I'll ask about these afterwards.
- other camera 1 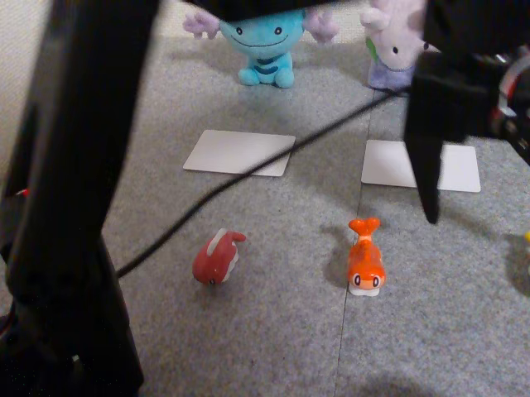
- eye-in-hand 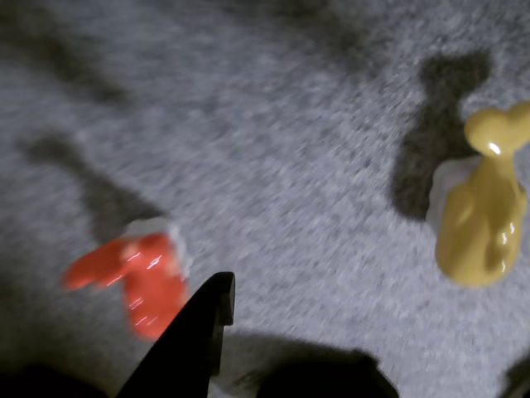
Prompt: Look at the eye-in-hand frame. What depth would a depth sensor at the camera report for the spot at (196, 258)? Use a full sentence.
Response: From where the picture was taken, the spot at (196, 258) is about 22.4 centimetres away.

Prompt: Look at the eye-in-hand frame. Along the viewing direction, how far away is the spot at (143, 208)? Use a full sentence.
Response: The range from the camera to the spot at (143, 208) is 20.5 centimetres.

